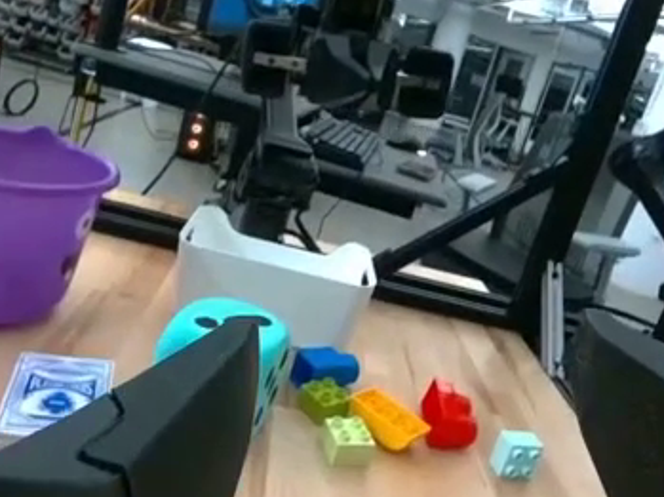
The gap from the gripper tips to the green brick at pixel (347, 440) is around 373 mm.
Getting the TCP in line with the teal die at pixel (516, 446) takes 117 mm right and 279 mm down.
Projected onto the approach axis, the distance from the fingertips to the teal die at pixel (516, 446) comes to 314 mm.
